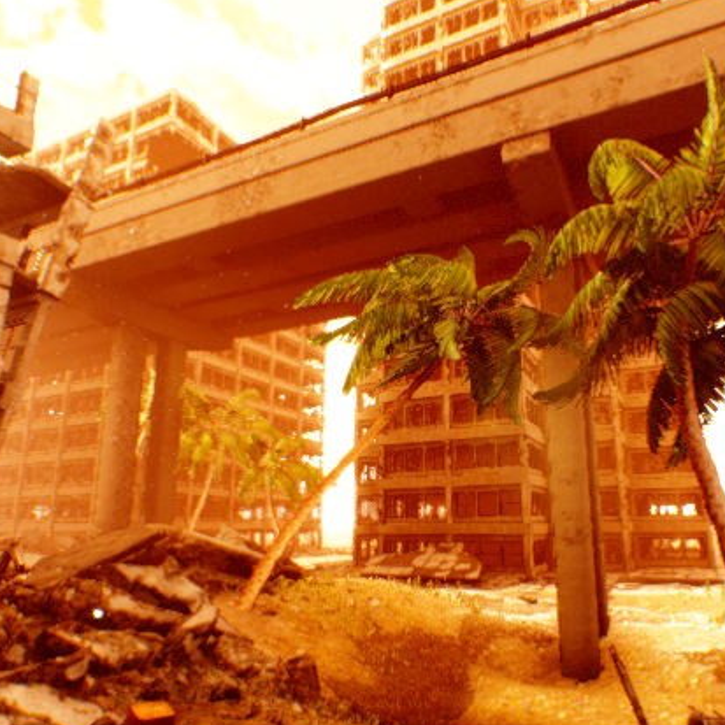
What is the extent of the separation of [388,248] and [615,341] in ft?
50.4

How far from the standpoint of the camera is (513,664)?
720 inches

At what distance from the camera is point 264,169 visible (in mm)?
24432

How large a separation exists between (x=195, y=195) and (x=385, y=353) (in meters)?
14.9

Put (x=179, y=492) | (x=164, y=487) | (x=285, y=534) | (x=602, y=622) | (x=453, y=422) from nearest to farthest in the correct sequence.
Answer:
(x=285, y=534) < (x=602, y=622) < (x=164, y=487) < (x=453, y=422) < (x=179, y=492)

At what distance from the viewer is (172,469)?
3401 cm

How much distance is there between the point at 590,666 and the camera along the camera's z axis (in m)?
16.9

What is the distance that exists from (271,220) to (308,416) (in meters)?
43.0

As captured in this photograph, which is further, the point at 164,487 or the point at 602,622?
the point at 164,487

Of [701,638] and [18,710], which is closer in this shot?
[18,710]

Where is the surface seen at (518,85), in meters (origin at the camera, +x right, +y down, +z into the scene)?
(5.31, -9.16, 19.15)

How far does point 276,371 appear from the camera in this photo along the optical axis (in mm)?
68244

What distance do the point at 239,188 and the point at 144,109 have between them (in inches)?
1557

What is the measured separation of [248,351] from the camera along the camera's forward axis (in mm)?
59061

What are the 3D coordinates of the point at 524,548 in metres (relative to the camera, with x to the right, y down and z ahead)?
(9.61, 11.07, 31.57)

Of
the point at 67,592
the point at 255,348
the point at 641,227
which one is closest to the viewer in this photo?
the point at 641,227

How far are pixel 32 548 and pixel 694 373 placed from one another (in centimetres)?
3699

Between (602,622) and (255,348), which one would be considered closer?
(602,622)

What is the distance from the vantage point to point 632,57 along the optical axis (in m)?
17.4

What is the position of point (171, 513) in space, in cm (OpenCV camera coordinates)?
(-1096, 893, 3341)

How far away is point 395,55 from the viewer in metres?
47.0

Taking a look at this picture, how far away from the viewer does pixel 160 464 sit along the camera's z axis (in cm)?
3347

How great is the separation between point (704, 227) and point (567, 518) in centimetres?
1094
